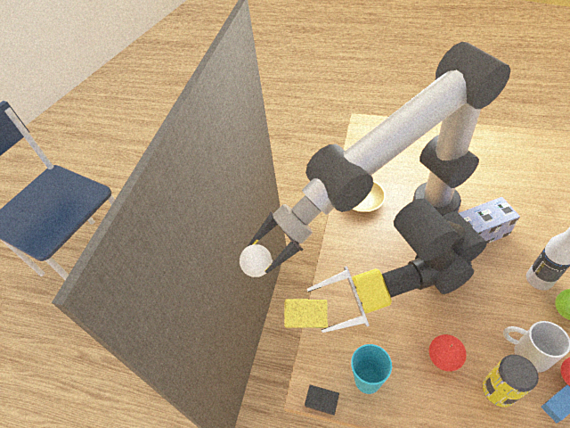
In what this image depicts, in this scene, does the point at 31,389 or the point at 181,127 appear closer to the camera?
the point at 181,127

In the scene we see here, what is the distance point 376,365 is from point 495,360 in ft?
0.852

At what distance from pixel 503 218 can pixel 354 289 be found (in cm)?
43.7

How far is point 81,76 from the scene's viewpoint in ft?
11.024

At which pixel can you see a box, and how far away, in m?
(492, 219), 1.030 m

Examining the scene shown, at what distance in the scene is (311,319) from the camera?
86.5cm

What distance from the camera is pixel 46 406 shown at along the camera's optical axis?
1844mm

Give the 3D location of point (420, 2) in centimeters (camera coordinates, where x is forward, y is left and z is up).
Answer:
(366.5, -117.8, 183.4)

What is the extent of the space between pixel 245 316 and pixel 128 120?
1.981 metres

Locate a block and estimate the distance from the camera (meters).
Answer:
(558, 405), 0.820 meters

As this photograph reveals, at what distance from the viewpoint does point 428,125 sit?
2.686 ft

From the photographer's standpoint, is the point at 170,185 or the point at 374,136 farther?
the point at 170,185

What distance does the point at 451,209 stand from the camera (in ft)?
3.660

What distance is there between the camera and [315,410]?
876 mm

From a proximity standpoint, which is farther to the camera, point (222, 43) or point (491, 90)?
point (222, 43)

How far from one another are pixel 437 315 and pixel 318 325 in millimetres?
308

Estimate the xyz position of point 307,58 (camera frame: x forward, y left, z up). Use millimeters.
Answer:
(3296, -177, 1212)

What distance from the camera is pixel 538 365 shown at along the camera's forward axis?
856mm

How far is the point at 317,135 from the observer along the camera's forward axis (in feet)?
9.019
